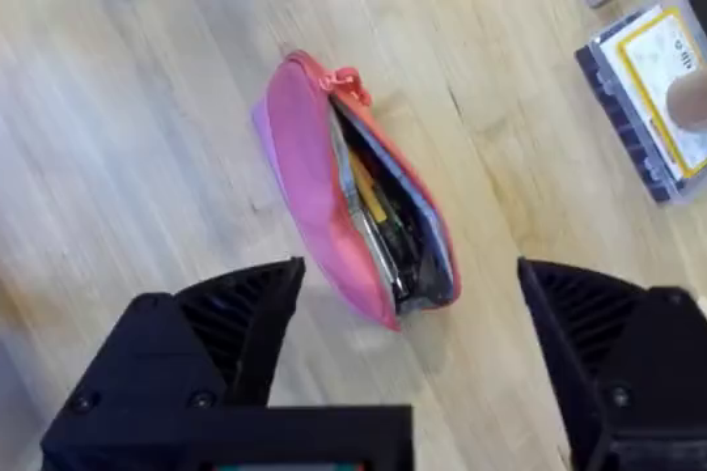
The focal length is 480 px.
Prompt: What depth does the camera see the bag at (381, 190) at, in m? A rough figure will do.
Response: 0.40 metres

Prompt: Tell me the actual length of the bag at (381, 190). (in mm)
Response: 222 millimetres

